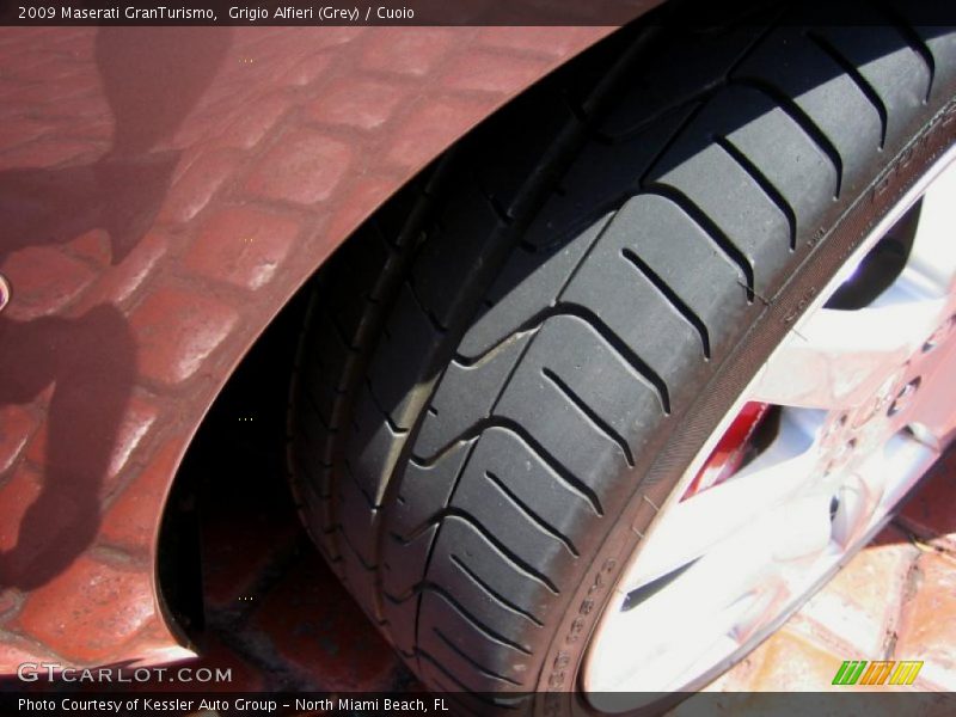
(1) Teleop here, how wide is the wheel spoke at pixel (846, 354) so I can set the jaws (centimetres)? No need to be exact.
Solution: 6
